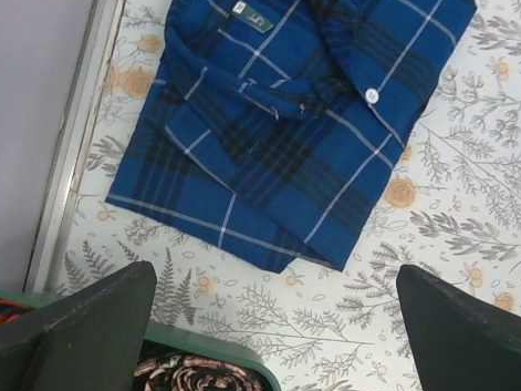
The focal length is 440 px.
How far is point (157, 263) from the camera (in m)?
0.385
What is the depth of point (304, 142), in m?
0.373
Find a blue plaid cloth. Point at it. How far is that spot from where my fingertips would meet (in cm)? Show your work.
Where the fingertips would meet: at (274, 273), depth ≈ 14.9 cm
Blue plaid cloth: at (279, 114), depth ≈ 34.6 cm
Forward = object depth - fingertip depth = 34.6 - 14.9 = 19.7 cm
Right of the fingertips ≈ 0.2 cm
Down from the fingertips ≈ -10.3 cm
Straight-line distance = sqrt(forward^2 + right^2 + down^2) = sqrt(19.7^2 + 0.2^2 + (-10.3)^2) = 22.2 cm
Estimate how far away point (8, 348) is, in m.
0.075
